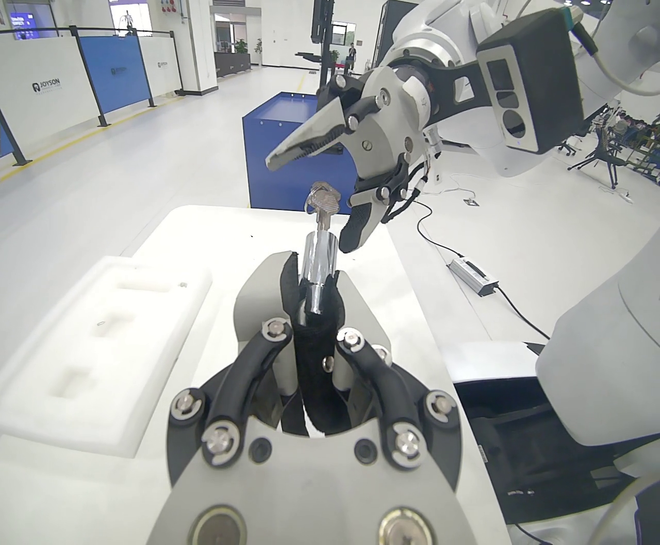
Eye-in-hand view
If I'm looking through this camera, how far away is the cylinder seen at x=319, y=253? approximately 13.1 cm
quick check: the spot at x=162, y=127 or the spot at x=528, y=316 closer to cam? the spot at x=528, y=316
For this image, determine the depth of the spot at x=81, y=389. approximately 27.7 cm
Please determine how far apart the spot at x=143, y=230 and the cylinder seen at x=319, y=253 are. approximately 188.5 cm
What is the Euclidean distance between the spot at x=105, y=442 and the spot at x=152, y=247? approximately 41.3 cm
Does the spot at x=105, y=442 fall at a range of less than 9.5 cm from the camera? no
